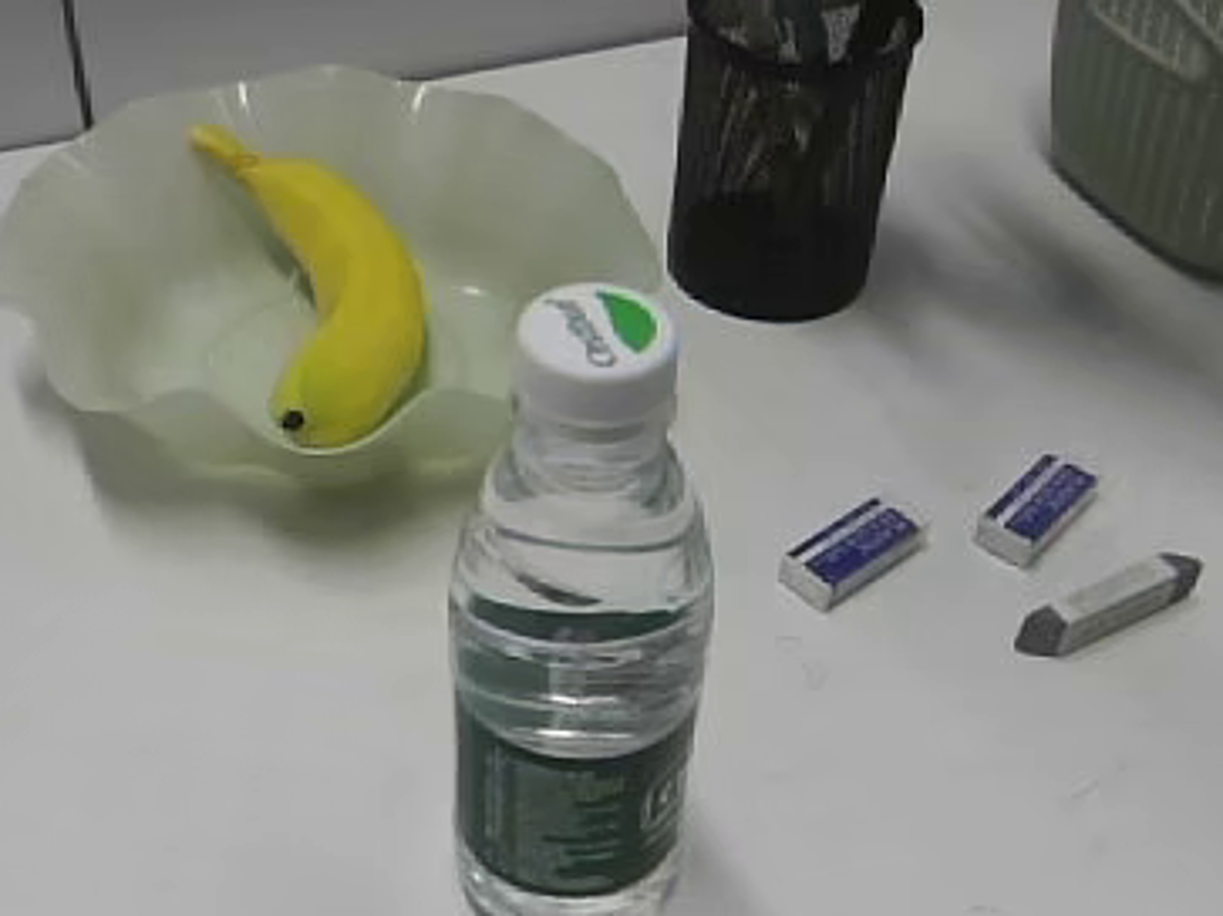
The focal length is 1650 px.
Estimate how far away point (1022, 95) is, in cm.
74.2
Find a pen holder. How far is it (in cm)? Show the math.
Location: (783, 139)
Endpoints: (681, 132), (892, 149)
Size in pixels = √((892 − 681)² + (149 − 132)²) = 212 px
Physical size ≈ 7.4 cm
Distance from the camera = focal length × physical size ÷ size in pixels = 1650 × 7.4 ÷ 212 = 57.6 cm
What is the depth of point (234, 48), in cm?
68.8
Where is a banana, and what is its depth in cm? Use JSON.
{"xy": [358, 365], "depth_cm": 50.8}
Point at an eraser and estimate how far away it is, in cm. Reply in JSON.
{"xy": [837, 560], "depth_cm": 50.9}
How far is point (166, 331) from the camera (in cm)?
58.8
